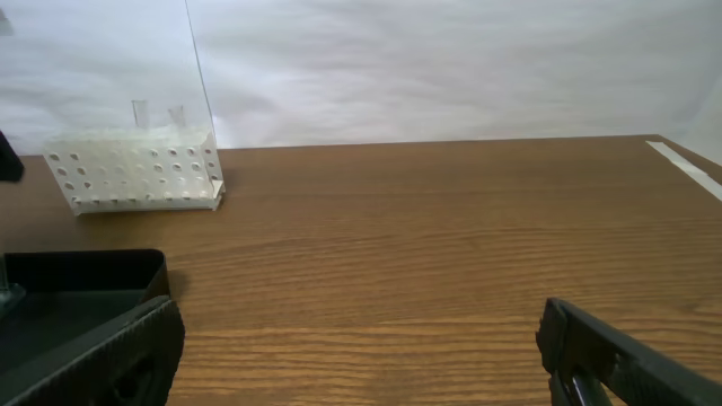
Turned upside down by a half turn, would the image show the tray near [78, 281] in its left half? No
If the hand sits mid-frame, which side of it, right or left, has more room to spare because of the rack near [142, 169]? Right
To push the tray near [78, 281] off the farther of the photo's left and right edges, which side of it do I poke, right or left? Left
